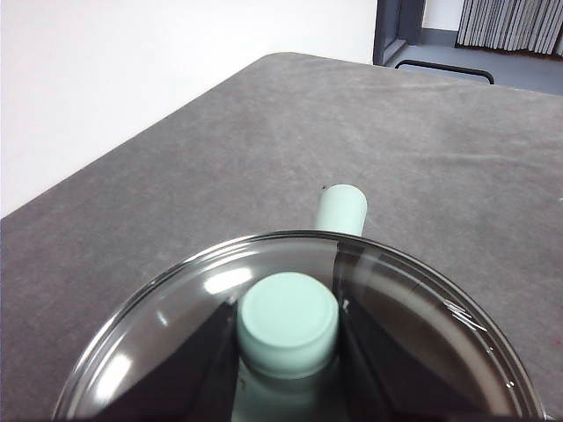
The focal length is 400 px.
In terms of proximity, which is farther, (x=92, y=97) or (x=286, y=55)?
(x=286, y=55)

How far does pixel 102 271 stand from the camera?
0.37m

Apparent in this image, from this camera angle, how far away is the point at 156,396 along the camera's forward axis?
73 millimetres

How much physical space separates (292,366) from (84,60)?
487mm

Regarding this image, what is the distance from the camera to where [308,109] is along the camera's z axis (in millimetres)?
615

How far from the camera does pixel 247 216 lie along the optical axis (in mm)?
428

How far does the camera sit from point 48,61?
0.43 metres

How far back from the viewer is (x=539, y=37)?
267.7 cm

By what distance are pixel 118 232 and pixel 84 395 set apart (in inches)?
11.60

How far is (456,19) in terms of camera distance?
9.598 ft

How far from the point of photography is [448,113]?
59.0 cm

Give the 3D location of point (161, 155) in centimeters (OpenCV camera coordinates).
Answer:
(-16.6, -7.4, 52.4)

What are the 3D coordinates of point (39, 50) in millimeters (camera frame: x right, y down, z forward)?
(-262, -170, 422)

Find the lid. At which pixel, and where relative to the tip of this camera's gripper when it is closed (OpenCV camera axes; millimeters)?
[396, 308], offset (42, 9, 38)

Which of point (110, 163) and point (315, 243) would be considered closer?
point (315, 243)

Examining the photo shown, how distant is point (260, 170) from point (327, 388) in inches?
15.66

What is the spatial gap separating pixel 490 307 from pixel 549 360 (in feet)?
0.18

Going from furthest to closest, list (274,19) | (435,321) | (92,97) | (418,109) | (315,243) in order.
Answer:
(274,19) > (418,109) > (92,97) > (315,243) > (435,321)
